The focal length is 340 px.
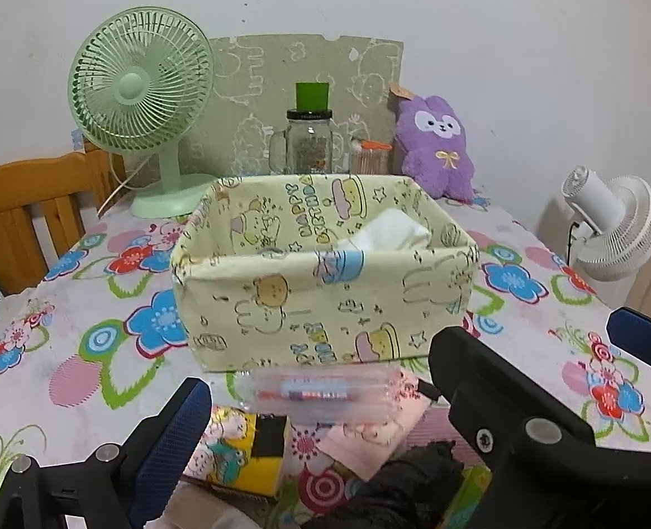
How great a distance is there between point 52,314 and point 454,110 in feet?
2.502

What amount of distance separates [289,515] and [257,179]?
274 millimetres

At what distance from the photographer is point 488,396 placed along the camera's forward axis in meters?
0.067

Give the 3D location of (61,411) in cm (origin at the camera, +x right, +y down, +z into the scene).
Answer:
(-20.5, 10.8, 18.8)

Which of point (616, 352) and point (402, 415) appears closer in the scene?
point (402, 415)

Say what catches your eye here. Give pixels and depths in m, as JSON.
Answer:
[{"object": "pale yellow cartoon-print fabric basket", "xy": [323, 287], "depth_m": 0.201}, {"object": "mint-green desk fan", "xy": [145, 102], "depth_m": 0.366}, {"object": "floral-print tablecloth", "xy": [71, 298], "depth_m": 0.309}]

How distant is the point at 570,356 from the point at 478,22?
66.1 cm

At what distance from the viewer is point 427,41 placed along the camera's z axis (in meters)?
0.555

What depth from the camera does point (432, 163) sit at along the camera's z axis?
54.6cm

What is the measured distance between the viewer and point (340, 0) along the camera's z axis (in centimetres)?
50.3

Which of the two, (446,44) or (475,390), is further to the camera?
(446,44)

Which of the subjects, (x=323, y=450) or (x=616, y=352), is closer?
(x=323, y=450)

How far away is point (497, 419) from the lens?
0.060m

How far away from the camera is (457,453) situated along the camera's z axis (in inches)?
7.11

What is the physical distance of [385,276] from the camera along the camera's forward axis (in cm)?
20.1

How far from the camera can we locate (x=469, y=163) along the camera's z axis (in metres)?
0.567

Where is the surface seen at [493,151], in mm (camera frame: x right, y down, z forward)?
(379, -263, 689)

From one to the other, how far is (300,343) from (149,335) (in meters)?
0.143
